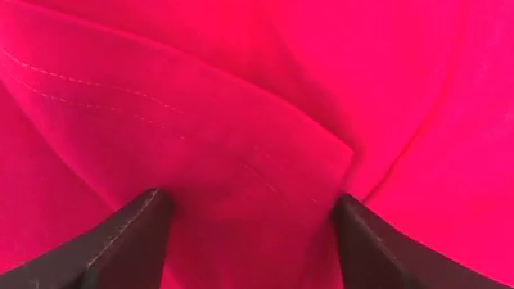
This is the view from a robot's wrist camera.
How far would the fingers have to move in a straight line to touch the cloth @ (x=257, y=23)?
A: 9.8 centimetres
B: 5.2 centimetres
B: 5.2 centimetres
